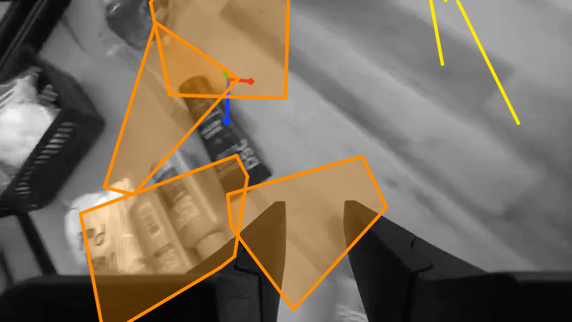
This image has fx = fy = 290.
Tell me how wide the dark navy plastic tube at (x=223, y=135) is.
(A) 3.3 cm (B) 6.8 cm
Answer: (A)
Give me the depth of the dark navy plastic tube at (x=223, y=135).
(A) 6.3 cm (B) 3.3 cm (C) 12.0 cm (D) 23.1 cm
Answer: (D)
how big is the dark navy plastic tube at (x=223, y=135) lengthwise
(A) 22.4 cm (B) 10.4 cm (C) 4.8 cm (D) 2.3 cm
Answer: (B)
